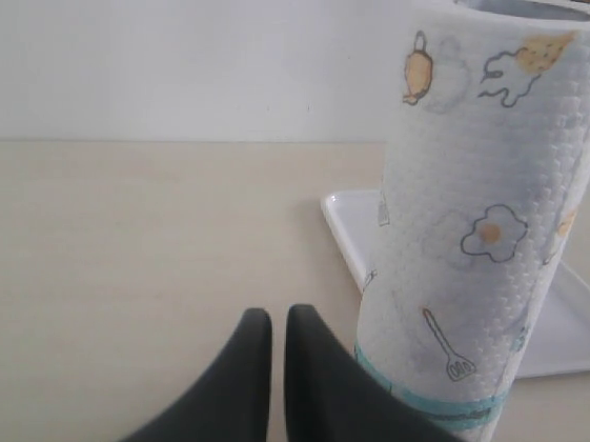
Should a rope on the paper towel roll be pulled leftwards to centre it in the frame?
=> yes
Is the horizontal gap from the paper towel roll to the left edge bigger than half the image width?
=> yes
